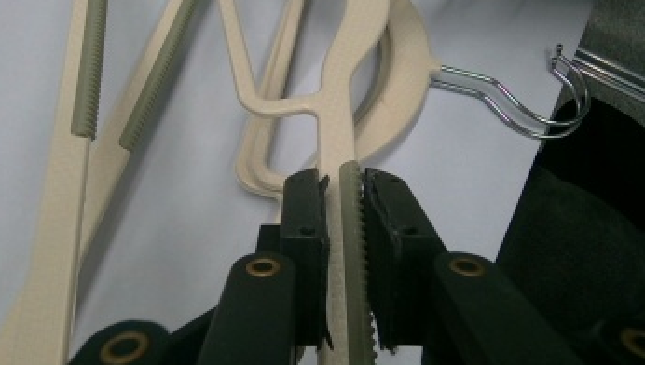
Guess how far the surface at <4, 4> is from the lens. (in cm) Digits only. 18.3
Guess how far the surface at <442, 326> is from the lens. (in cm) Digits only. 6.7
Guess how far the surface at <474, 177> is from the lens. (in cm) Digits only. 17.8
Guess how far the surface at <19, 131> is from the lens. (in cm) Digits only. 15.7
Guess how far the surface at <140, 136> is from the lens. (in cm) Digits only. 16.4
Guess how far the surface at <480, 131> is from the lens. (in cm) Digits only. 18.9
